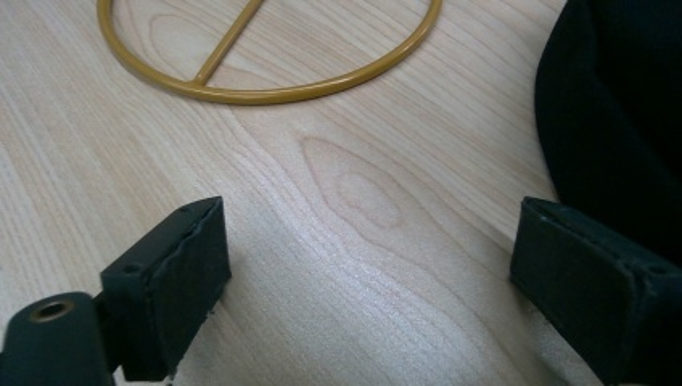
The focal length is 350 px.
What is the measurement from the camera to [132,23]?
15.3 centimetres

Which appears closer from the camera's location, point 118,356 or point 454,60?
point 118,356

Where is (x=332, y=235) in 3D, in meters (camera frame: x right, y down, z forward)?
(-0.002, 0.013, 0.105)

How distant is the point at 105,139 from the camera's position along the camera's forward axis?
0.123 m

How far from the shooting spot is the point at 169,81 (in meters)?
0.132

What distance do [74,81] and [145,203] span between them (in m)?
0.069

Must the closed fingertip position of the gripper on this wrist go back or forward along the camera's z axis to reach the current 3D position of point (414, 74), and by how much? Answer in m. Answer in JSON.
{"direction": "forward", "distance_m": 0.025}

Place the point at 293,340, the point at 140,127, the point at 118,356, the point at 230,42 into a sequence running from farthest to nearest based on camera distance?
the point at 230,42 > the point at 140,127 > the point at 293,340 > the point at 118,356

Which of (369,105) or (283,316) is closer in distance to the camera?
(283,316)

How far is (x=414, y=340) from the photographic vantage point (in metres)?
0.091

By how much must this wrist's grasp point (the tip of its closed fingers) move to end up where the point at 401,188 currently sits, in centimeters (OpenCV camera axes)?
(1.1, -0.8, 0.0)

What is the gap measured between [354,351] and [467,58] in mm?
119

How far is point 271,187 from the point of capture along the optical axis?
113 mm

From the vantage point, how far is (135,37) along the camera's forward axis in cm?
14.9

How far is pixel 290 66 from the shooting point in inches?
5.51

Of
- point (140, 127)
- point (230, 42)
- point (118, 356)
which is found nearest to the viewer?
point (118, 356)

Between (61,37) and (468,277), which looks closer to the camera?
(468,277)

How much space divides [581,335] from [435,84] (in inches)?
3.84

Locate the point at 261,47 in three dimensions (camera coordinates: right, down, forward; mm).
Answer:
(-33, -61, 146)

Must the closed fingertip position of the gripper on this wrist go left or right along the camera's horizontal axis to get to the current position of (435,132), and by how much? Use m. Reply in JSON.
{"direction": "right", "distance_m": 0.025}

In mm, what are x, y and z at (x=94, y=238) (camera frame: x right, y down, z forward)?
(-75, 14, 105)

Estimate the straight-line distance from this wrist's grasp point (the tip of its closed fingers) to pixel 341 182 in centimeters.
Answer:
1.3

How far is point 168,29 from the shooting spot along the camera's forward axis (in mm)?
151

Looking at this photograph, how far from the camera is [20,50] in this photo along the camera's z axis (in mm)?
145

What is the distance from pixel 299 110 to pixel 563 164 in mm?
90

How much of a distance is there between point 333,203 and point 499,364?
6.2cm
